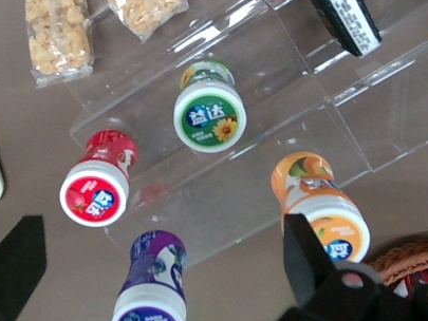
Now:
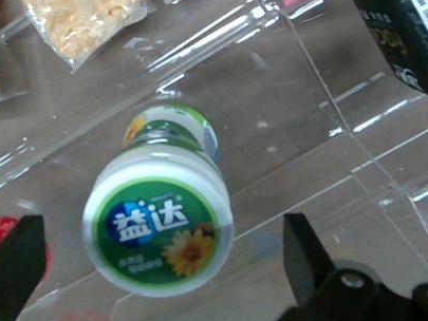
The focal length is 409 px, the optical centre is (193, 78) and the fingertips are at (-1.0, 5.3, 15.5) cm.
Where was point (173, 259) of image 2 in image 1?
[217, 133]
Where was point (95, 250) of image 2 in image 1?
[180, 130]
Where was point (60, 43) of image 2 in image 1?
[134, 25]
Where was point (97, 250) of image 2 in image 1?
[181, 130]
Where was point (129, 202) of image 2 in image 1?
[197, 106]
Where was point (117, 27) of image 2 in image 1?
[170, 14]
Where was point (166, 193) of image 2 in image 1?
[214, 101]
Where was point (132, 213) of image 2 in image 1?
[198, 111]
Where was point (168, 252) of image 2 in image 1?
[215, 130]
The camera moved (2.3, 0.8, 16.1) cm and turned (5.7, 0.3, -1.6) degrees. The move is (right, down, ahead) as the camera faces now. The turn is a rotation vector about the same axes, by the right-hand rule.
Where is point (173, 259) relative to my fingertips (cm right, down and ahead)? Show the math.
In image 1: (217, 133)
Lens distortion: small
Corrected for the turn = (217, 133) rotated by (-5.7, -0.3, 1.6) degrees = (213, 176)
Disparity in y = 176 - 259 = -83 px
Pixels from centre = 176 - 78 = 98 px
Depth = (focal length × move down - pixels from centre × move ahead) / disparity = (409 × 0.8 - 98 × 16.1) / (-83) = (327.2 - 1577.8) / (-83) = -1250.6 / (-83) = 15.1 cm
Right of the camera = (x - centre x) × depth / focal length = (173 - 193) × 15.1 / 409 = -0.7 cm
Down from the camera = (y - centre y) × depth / focal length = (259 - 78) × 15.1 / 409 = 6.7 cm
Offset = (right, down, depth) - fingertips = (-0.7, 6.7, 15.1) - (-1.0, 5.3, 15.5) = (0.3, 1.4, -0.4) cm
If I closed now, would that point be between the fingertips? maybe
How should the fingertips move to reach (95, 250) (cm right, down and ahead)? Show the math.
In image 1: (180, 130)
Lens distortion: small
Corrected for the turn = (180, 130) rotated by (-5.7, -0.3, 1.6) degrees = (176, 172)
Disparity in x = 176 - 95 = 81 px
Pixels from centre = 176 - 193 = -17 px
Depth = (focal length × move right - pixels from centre × move ahead) / disparity = (409 × 2.3 - (-17) × 16.1) / 81 = (940.7 - (-273.7)) / 81 = 1214.4 / 81 = 15.0 cm
Right of the camera = (x - centre x) × depth / focal length = (95 - 193) × 15.0 / 409 = -3.6 cm
Down from the camera = (y - centre y) × depth / focal length = (250 - 78) × 15.0 / 409 = 6.3 cm
Offset = (right, down, depth) - fingertips = (-3.6, 6.3, 15.0) - (-1.0, 5.3, 15.5) = (-2.6, 1.0, -0.5) cm
If I closed now, would that point be between the fingertips? maybe
